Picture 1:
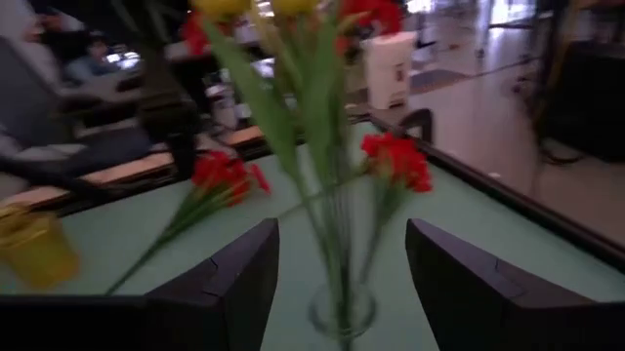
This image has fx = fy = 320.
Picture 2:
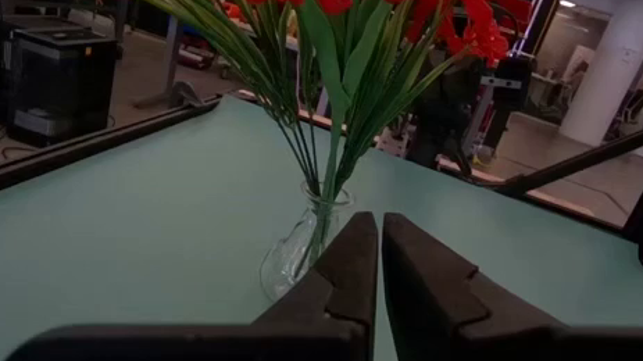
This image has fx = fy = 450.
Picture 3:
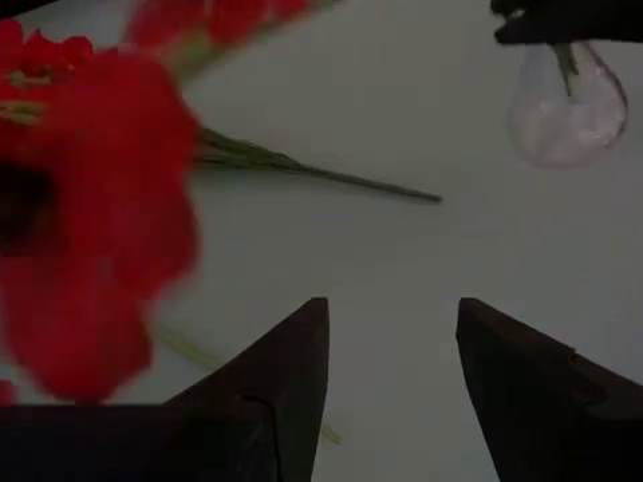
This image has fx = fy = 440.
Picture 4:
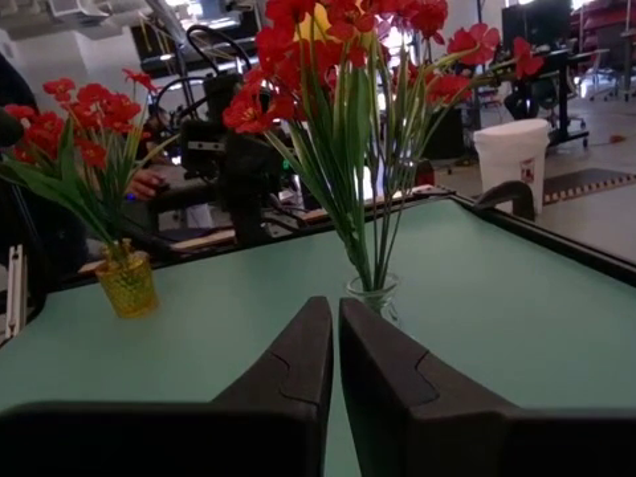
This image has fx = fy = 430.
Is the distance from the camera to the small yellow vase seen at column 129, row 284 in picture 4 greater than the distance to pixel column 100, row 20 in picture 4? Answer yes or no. No.
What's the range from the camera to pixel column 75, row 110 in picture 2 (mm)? 2587
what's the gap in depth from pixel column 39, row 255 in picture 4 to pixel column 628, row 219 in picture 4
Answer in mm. 1986
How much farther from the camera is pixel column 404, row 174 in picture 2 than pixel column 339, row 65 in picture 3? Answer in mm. 425
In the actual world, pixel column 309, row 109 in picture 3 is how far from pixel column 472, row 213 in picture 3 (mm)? 142
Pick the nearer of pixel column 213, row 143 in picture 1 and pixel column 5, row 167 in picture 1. pixel column 5, row 167 in picture 1
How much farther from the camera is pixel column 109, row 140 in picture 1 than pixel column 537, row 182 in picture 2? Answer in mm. 612
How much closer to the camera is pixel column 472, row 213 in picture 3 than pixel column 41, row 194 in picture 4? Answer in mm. 170
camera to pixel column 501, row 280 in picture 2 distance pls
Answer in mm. 509
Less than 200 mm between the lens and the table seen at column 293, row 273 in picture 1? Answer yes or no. No.
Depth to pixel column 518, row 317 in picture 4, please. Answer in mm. 427
